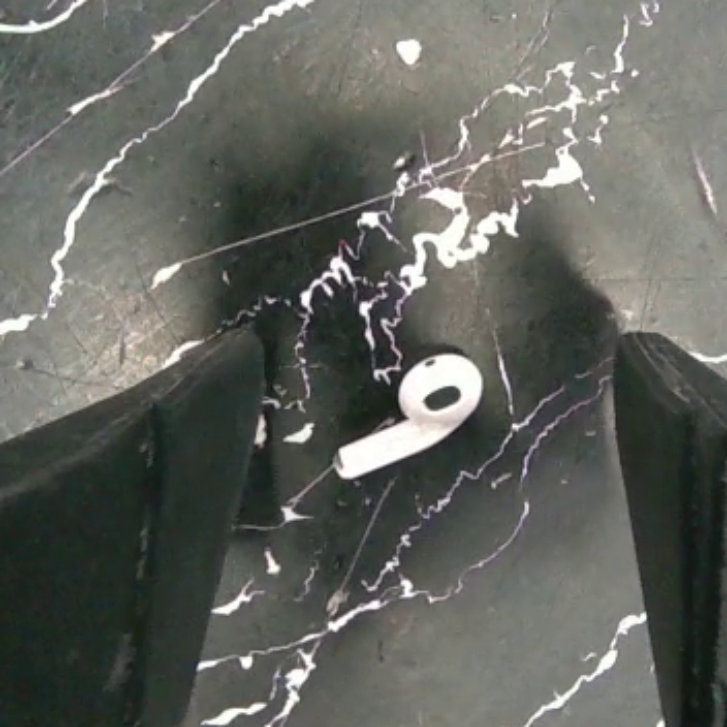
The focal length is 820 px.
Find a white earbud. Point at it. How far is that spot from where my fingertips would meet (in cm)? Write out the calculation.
Where the fingertips would meet: pixel (436, 345), depth ≈ 14.9 cm
White earbud: pixel (440, 391), depth ≈ 15.4 cm
Ahead = object depth - fingertip depth = 15.4 - 14.9 = 0.5 cm
Right of the fingertips ≈ 0.1 cm
Down from the fingertips ≈ 0.9 cm
Distance = √(ahead² + right² + down²) = √(0.5² + 0.1² + 0.9²) = 1.0 cm
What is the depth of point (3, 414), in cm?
14.9
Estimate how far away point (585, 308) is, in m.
0.161
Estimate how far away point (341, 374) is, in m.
0.156
